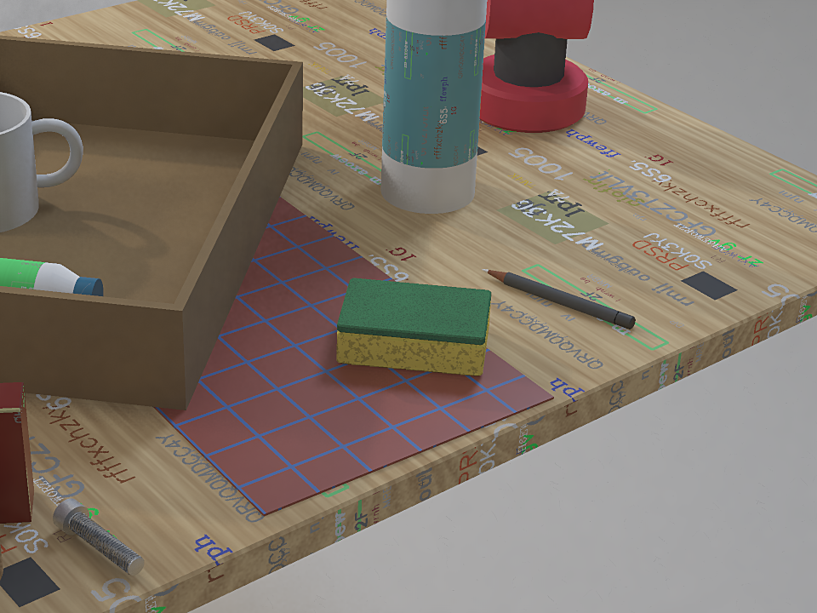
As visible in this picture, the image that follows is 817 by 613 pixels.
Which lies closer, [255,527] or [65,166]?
[255,527]

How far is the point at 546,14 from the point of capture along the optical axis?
1.413 meters

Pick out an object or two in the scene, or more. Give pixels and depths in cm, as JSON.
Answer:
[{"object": "bolt", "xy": [95, 535], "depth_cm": 95.0}, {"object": "mug", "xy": [22, 160], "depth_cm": 125.3}]

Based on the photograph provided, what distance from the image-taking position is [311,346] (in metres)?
1.149

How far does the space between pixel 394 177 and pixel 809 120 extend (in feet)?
7.472

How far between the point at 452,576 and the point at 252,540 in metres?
1.223

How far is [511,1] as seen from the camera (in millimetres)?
1405

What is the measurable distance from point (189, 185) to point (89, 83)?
0.478 feet

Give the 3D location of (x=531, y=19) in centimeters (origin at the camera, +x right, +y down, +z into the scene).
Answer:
(10.4, -24.3, 141.6)

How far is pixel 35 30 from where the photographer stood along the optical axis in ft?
5.301

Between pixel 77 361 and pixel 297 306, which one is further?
pixel 297 306

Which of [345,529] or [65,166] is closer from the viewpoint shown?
[345,529]

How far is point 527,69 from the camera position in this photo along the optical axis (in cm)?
144.9

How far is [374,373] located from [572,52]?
8.726 feet

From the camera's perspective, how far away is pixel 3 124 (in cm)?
129.9

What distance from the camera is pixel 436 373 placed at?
112.7cm

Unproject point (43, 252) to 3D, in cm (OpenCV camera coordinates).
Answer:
(-27.0, -4.0, 124.0)

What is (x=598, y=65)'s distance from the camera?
363.0 cm
